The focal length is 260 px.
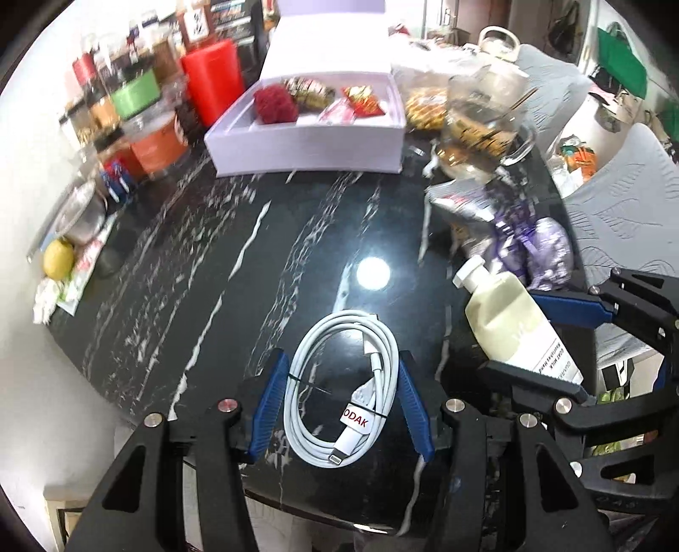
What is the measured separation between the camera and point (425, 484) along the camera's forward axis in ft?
0.425

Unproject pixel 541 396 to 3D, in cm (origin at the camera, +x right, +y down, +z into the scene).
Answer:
(8.3, 4.4, 7.5)

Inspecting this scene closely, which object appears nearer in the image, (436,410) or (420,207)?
(436,410)

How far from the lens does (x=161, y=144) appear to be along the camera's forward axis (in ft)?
0.844

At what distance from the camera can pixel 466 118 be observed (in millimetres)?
185

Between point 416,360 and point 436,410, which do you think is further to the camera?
point 416,360

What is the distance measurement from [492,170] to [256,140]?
25.9 centimetres

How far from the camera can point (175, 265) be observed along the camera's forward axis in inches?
8.60

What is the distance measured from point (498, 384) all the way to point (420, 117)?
34.0 centimetres

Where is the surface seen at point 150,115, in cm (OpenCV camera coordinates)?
(-24.7, -22.7, 21.9)

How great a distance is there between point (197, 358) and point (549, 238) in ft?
0.991

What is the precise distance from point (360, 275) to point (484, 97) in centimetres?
22.2

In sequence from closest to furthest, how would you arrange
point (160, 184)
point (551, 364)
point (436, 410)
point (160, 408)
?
point (436, 410) → point (551, 364) → point (160, 408) → point (160, 184)

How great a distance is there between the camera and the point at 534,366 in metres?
0.098

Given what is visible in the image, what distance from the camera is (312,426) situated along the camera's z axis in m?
0.154

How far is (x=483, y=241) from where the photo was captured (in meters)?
0.182

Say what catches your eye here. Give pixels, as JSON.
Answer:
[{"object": "white cable", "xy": [341, 391]}]

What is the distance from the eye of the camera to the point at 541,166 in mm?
288
